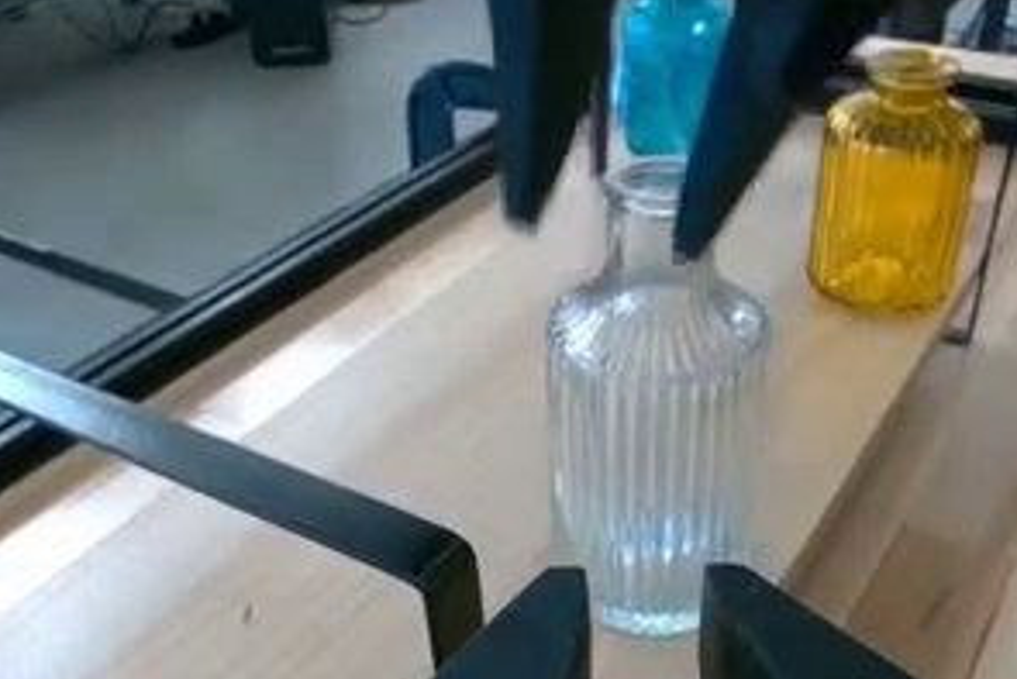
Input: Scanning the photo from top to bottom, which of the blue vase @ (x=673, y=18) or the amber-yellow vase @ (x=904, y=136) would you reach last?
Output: The amber-yellow vase.
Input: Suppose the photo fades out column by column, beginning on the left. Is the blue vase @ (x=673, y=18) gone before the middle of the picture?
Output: No.
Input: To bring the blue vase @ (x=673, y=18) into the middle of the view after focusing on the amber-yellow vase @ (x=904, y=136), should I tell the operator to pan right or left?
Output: Left.
